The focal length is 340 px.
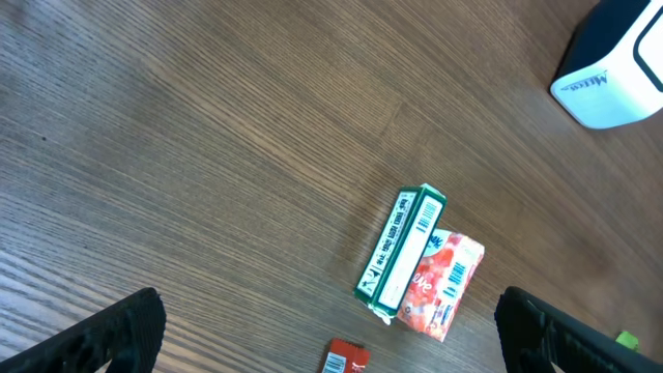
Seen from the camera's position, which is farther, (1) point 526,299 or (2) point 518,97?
(2) point 518,97

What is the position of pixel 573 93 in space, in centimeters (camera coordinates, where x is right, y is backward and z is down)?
(24.0, -33.1, -9.3)

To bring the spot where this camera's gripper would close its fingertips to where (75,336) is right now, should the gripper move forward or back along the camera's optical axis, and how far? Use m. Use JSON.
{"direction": "back", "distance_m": 0.029}

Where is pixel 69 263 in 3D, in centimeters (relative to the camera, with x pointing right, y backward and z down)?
(-15.2, -19.3, 4.4)

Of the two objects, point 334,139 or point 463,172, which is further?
point 463,172

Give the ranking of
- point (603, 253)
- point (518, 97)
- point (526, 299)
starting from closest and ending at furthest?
point (526, 299) < point (518, 97) < point (603, 253)

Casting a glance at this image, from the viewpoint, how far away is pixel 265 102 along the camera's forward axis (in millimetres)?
234

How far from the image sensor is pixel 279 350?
24.1 cm

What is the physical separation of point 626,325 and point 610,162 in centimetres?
20.2

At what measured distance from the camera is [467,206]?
0.305m

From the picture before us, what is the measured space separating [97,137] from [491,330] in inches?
14.07

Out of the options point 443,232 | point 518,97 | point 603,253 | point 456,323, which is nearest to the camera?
point 443,232

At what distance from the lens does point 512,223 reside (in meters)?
0.328

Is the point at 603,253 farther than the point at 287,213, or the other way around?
the point at 603,253

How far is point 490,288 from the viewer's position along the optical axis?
31.8cm

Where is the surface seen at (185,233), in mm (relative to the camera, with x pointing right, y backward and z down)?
(-95, -217, 30)

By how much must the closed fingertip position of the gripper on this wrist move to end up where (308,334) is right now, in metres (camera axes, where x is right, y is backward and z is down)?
(-0.017, -0.154, 0.075)

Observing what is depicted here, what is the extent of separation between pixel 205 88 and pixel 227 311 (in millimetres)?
149

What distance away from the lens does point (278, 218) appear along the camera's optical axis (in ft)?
0.785

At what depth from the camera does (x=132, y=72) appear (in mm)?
203

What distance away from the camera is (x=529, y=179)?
336mm

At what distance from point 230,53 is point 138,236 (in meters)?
0.132

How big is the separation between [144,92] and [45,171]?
7.0 cm

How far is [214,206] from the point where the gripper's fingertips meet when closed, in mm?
151

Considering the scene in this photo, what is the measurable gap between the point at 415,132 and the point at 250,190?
0.145m

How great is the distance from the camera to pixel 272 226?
23.8cm

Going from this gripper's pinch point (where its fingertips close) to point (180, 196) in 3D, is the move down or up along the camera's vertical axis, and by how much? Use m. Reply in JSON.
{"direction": "up", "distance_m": 0.028}
